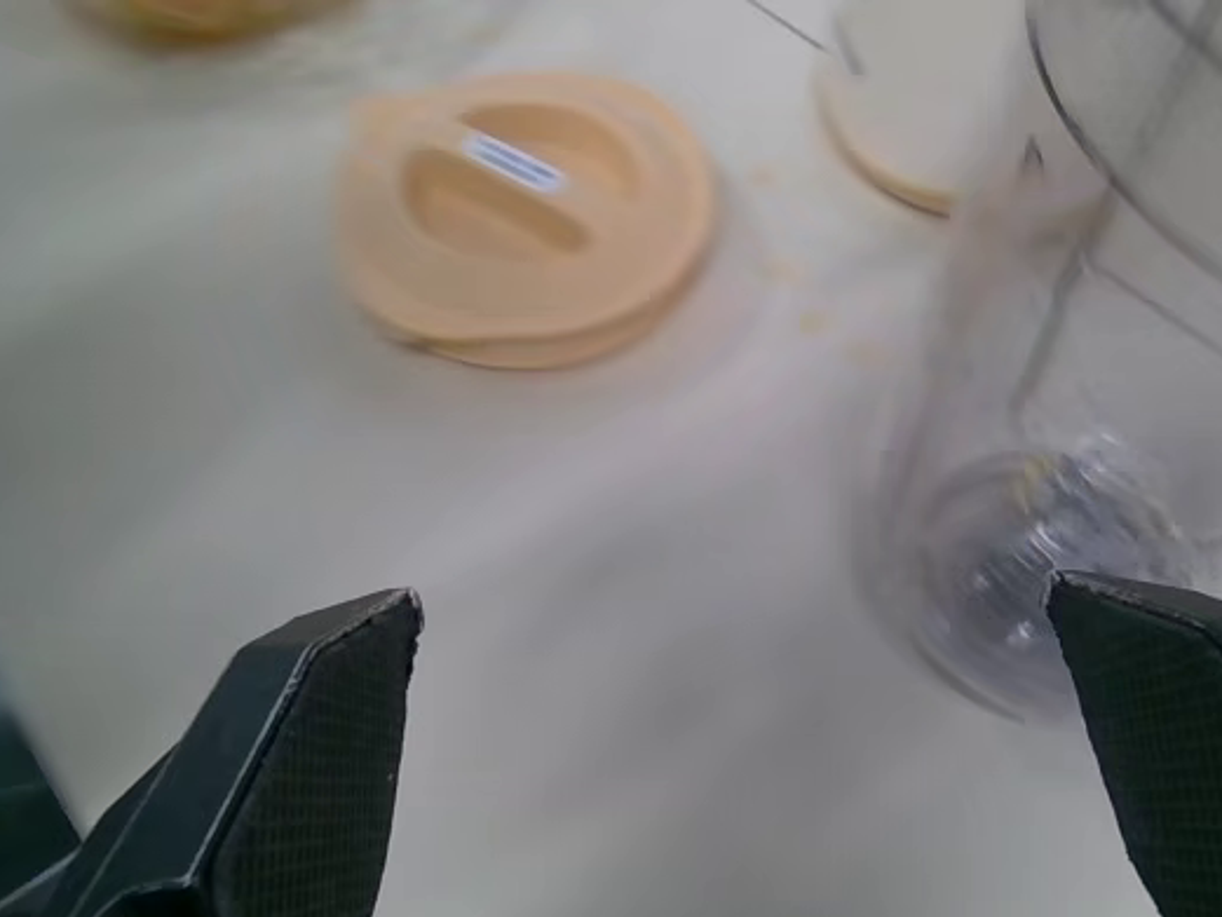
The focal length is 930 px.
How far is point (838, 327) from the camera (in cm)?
31.3
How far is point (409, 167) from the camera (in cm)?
31.4
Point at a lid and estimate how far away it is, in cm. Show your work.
Pixel: (526, 216)
Endpoints: (338, 220), (714, 220)
Span in pixels = 714 − 338 = 376 px
Actual span ≈ 12.5 cm
Distance = focal length × actual span ÷ span in pixels = 930 × 12.5 ÷ 376 = 30.9 cm
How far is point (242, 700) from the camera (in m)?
0.07
